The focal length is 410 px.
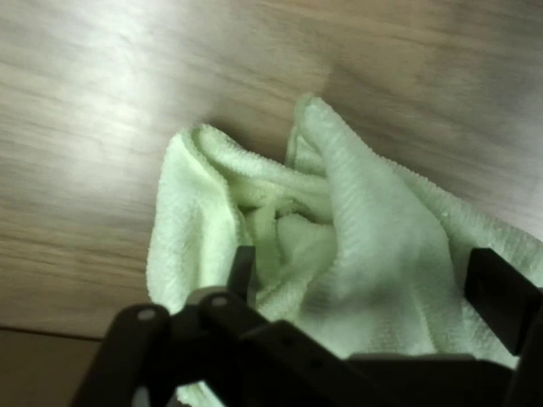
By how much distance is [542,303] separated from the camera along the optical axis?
0.378 ft

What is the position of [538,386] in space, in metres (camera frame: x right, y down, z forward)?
(0.050, 0.034, 0.075)

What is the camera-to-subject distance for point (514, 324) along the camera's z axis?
129mm

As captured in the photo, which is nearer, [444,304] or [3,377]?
[444,304]

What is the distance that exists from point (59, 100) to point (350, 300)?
166mm

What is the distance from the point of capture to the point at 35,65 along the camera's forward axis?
0.655ft

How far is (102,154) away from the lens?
0.21m

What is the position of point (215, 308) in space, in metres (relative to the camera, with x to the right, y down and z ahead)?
(-0.015, 0.028, 0.112)

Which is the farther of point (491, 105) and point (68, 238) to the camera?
point (68, 238)

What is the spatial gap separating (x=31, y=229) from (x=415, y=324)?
0.20 m

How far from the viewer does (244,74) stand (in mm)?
201

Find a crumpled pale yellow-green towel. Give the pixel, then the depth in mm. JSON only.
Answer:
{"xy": [384, 242], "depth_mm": 151}

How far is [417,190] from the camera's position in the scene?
0.17m

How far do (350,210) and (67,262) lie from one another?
163 mm

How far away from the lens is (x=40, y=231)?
0.22m

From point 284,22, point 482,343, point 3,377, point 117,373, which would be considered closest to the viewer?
point 117,373

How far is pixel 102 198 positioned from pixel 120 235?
0.072 ft

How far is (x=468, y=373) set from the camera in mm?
90
